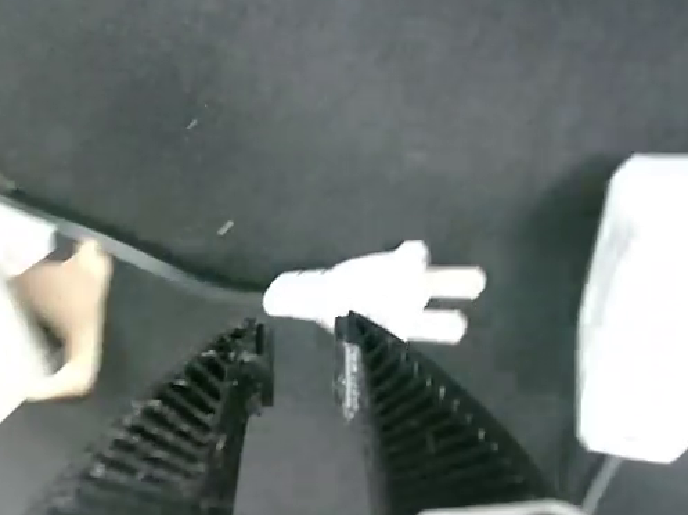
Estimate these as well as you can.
Prompt: Estimate the distance from the camera to the point at x=108, y=337. In metres, please. Round it. Just the number.
Response: 0.20

Prompt: Tell me which of the point at x=299, y=25 and the point at x=240, y=212 sits nearer to the lens.
Response: point at x=299, y=25

Prompt: Tell me the distance between the camera and the point at x=136, y=36. In metres, please. Round it. Just the number.
Response: 0.14

Prompt: The point at x=202, y=57 is less than 0.06 metres from camera, true?
Response: No.

Prompt: distance camera the point at x=598, y=374
In metres, please. Round it. Just the number.
Response: 0.12

